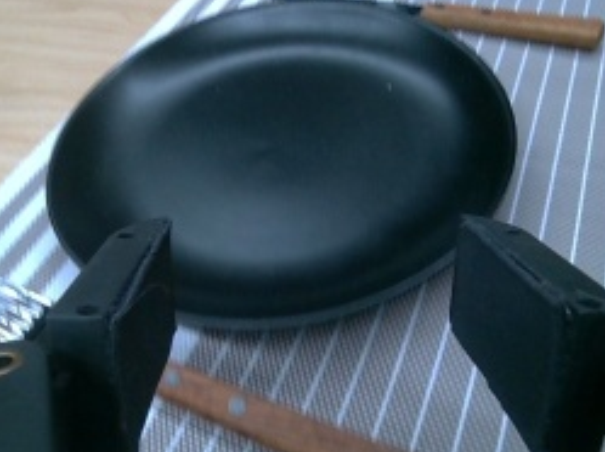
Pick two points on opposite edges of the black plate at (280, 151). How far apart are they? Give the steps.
Physical size ≈ 20.5 cm
Edge pixels: (50, 203), (512, 126)
Size in the image = √((512 − 50)² + (203 − 126)²) = 468 px
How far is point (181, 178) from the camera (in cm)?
26.3
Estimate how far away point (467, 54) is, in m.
0.259
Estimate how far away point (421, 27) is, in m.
0.278
